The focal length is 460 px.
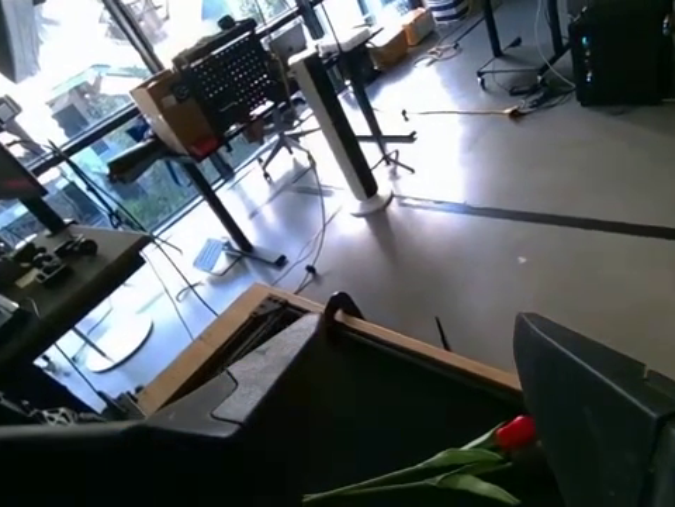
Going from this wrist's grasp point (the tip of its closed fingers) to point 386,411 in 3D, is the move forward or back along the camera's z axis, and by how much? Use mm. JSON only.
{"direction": "forward", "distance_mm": 521}

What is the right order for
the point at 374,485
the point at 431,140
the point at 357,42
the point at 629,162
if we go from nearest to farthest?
1. the point at 374,485
2. the point at 629,162
3. the point at 357,42
4. the point at 431,140

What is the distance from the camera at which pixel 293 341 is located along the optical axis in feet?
0.285

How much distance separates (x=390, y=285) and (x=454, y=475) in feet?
5.743

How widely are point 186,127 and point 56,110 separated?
153.4 centimetres

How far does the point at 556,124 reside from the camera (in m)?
2.707

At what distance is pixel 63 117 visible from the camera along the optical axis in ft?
11.005

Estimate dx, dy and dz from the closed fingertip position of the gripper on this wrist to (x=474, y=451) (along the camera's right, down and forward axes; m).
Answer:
(0.136, 0.209, 0.403)

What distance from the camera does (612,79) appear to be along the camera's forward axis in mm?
2525

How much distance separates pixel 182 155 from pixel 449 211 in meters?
1.465

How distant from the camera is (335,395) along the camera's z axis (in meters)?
0.695

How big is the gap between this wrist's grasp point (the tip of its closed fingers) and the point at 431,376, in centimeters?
56.6

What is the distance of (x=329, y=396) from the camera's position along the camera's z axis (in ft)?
2.290

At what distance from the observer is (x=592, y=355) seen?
7.6cm

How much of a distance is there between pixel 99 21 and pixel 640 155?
3607 mm

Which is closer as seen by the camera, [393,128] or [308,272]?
[308,272]

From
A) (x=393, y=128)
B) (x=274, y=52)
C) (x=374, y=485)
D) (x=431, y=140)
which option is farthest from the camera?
(x=393, y=128)

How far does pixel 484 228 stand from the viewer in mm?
2262

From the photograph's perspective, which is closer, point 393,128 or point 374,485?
point 374,485

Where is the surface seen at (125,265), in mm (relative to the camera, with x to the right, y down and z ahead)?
(-488, 28, 1120)

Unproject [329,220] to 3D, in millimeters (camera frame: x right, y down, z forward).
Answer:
(-40, -216, 3011)

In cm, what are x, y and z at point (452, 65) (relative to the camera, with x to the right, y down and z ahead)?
(108.2, -176.5, 418.9)

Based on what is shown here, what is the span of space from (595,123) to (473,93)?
47.52 inches

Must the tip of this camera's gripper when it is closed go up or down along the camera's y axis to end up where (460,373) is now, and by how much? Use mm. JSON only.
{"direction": "down", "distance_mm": 145}

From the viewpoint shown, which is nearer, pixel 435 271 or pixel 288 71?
pixel 435 271

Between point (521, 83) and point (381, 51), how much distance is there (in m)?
1.981

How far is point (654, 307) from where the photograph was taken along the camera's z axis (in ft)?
4.926
